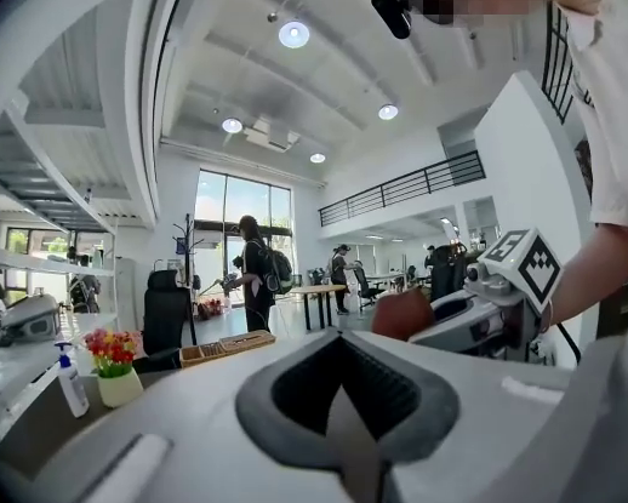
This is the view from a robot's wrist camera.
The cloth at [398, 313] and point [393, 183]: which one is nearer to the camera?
It looks like the cloth at [398, 313] is nearer.
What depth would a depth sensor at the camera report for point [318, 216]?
The camera is 7.97 m from point [318, 216].
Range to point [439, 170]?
Estimated at 3.96 m.
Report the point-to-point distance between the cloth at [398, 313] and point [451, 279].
roughly 1.74 m
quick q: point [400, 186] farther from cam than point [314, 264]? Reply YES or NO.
NO
